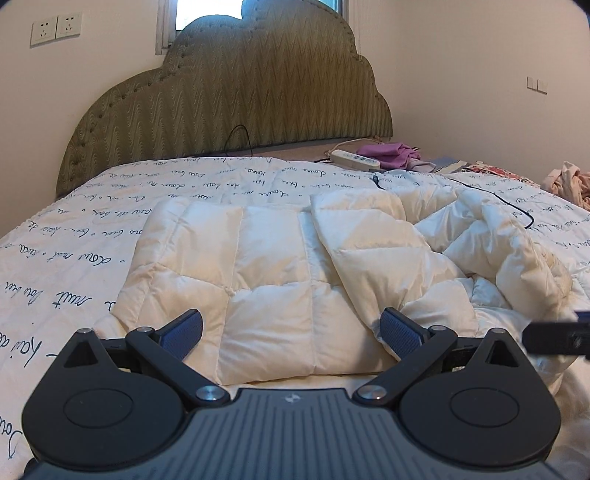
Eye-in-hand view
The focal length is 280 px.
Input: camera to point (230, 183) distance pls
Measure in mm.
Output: About 491 mm.
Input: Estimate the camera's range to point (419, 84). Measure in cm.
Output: About 173.7 cm.
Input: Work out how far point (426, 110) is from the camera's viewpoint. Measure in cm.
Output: About 180.1 cm.
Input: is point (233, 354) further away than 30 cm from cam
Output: No.
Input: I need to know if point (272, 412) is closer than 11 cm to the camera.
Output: Yes.
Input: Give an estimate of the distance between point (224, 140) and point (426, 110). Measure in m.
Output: About 1.683 m.
